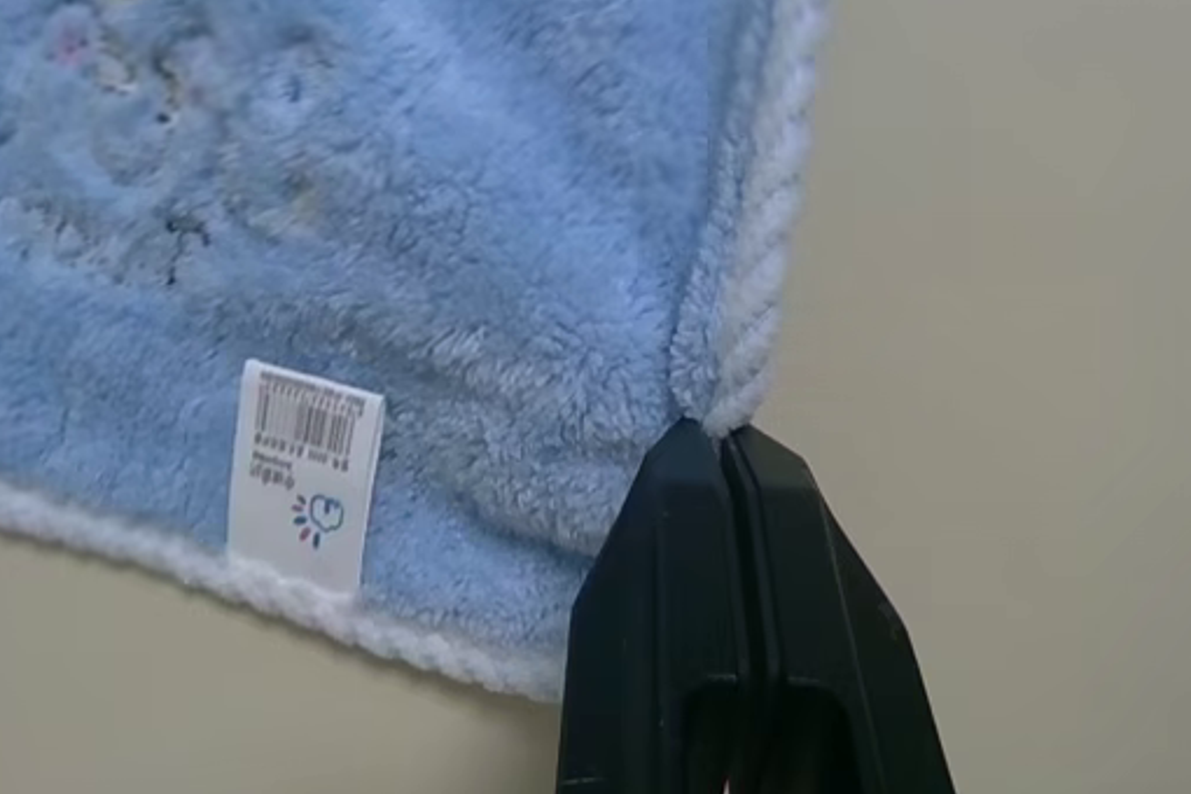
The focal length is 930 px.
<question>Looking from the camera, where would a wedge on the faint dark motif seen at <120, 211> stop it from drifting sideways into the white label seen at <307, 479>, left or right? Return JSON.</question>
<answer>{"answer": "right"}</answer>
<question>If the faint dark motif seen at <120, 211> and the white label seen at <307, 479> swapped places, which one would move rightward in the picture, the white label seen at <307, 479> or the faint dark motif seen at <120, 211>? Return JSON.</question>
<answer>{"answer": "the faint dark motif"}</answer>
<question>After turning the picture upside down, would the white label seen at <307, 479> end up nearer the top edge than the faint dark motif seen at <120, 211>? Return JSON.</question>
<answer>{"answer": "yes"}</answer>
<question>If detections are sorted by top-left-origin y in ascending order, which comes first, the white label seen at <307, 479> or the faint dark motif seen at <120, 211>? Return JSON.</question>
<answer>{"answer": "the faint dark motif"}</answer>
